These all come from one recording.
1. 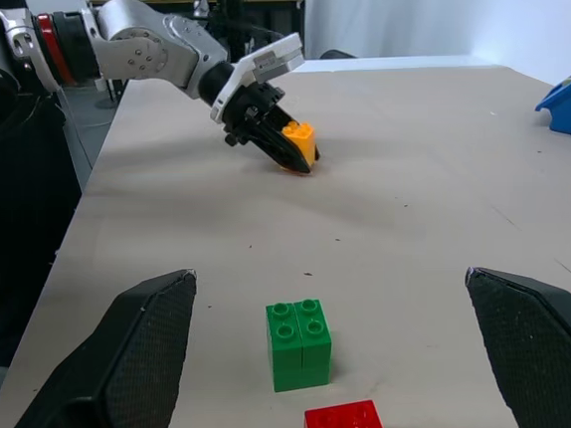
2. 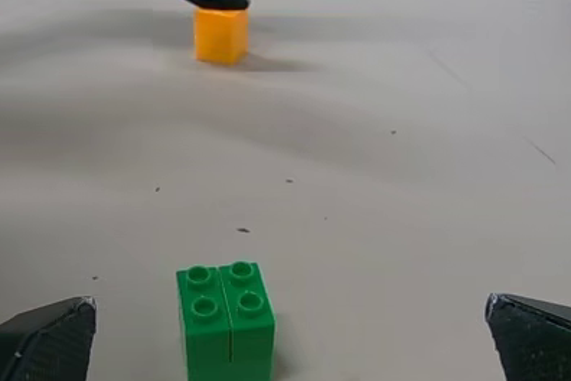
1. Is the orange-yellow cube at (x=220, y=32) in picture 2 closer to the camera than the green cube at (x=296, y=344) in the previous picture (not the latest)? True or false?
false
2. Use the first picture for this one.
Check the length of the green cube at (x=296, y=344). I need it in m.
0.046 m
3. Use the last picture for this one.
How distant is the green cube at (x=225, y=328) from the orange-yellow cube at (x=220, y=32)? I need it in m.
0.286 m
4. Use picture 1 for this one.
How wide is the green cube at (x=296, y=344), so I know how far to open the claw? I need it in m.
0.029 m
